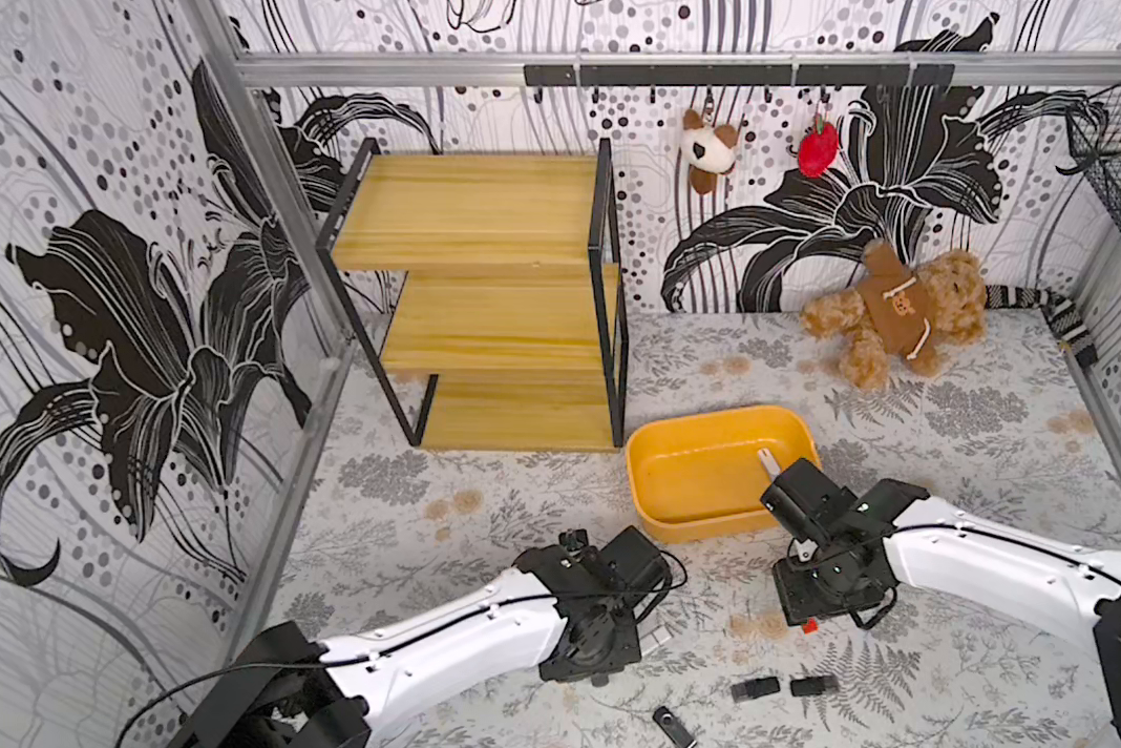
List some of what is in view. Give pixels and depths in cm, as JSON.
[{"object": "black silver swivel usb drive", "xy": [680, 736], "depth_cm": 82.5}, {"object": "black usb drive clear cap", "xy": [745, 690], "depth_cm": 86.0}, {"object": "hanging brown white plush", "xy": [709, 151], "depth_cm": 96.2}, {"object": "brown teddy bear", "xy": [903, 312], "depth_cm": 113.3}, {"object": "wooden shelf with black frame", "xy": [511, 265], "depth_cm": 80.7}, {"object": "striped black white object", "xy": [1062, 314], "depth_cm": 123.1}]
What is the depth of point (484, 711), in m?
0.85
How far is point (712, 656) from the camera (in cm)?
88.9
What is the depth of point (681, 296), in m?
1.25
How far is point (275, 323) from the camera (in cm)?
108.0
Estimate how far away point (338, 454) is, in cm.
107.5
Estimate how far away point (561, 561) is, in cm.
63.3
